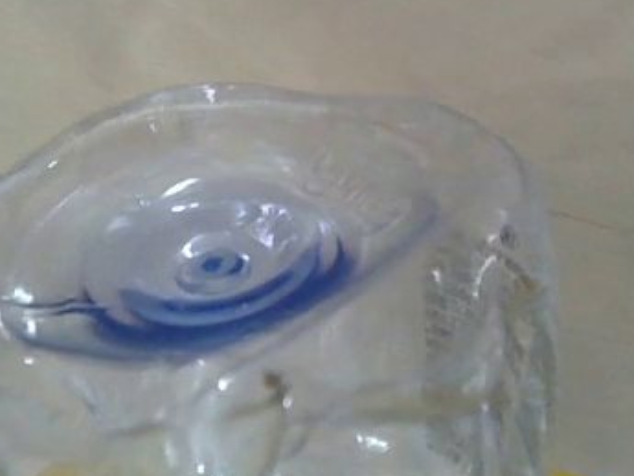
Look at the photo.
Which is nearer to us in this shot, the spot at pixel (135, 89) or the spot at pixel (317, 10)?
spot at pixel (317, 10)
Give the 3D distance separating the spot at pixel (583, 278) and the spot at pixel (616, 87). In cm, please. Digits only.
4.6
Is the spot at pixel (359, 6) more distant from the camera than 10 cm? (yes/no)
yes
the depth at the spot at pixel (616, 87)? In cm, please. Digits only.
16.9
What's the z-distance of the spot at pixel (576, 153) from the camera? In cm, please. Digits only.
17.6
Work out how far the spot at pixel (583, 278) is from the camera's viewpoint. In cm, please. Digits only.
17.9
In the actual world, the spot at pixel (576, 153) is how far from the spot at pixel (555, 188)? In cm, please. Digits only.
1.0
